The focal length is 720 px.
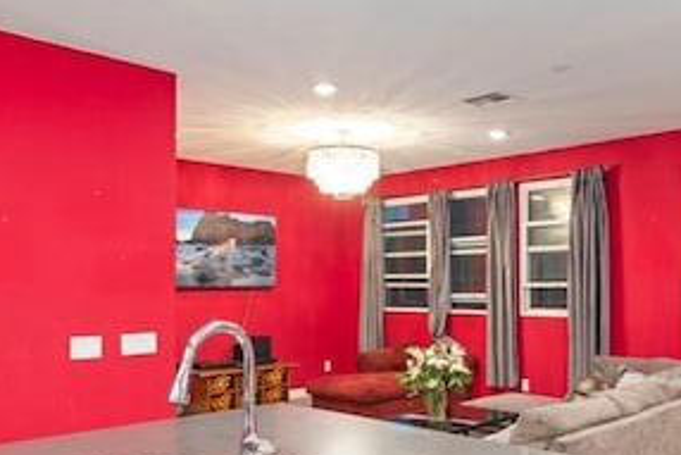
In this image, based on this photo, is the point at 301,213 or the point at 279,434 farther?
the point at 301,213

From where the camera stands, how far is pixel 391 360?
24.2ft

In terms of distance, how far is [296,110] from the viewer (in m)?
5.46

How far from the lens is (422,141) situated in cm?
650

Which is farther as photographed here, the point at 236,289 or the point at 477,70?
the point at 236,289

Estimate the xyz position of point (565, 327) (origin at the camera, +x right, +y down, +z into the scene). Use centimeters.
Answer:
(215, 96, 667)

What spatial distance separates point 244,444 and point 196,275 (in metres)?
5.99

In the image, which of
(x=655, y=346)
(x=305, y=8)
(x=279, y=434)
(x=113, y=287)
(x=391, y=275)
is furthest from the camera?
(x=391, y=275)

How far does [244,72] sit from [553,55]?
1846 mm

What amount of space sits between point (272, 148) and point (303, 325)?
2463 millimetres

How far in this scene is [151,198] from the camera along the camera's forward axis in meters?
4.40

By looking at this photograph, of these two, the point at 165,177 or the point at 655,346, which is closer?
the point at 165,177

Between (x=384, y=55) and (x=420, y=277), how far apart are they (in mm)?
4349

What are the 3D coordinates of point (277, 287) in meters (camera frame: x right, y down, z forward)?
(-0.70, 0.70, 8.28)

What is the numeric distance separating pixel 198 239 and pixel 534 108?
388 cm

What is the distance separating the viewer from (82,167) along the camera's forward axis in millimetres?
4135

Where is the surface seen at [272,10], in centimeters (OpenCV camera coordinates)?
(-31, -102, 359)

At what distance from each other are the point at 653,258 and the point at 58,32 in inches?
189

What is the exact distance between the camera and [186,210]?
25.0 feet

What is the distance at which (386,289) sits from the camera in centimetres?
846

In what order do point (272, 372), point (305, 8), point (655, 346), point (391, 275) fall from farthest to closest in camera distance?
point (391, 275) → point (272, 372) → point (655, 346) → point (305, 8)

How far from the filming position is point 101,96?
4.29 m

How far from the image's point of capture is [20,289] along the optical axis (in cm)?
385
